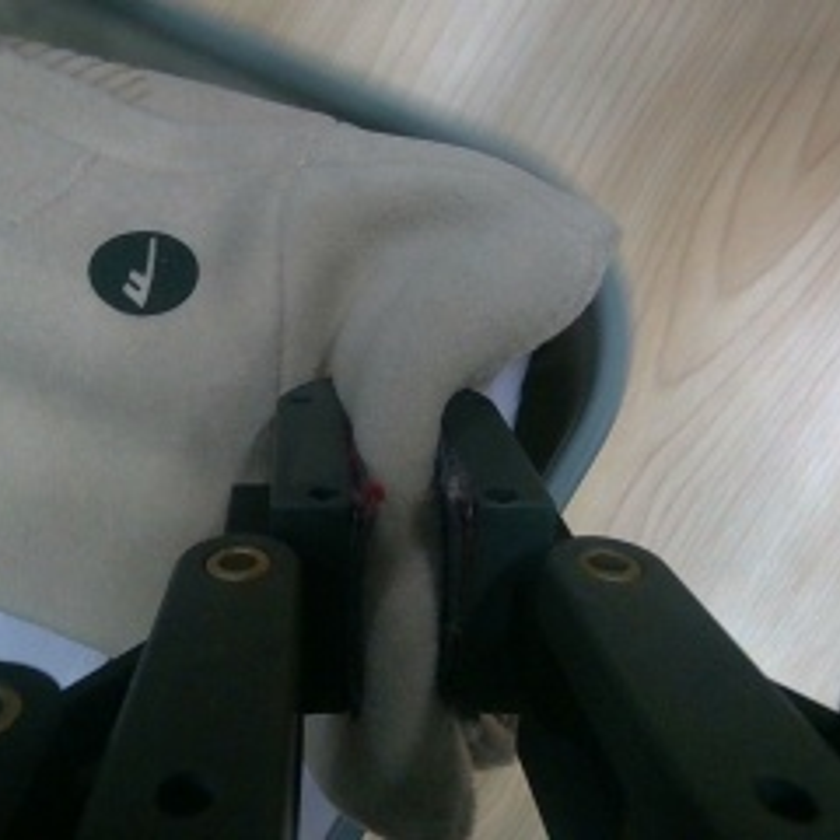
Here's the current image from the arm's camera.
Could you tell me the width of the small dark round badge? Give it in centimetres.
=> 1.8 cm
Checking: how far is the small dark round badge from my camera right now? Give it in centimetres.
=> 12.2 cm
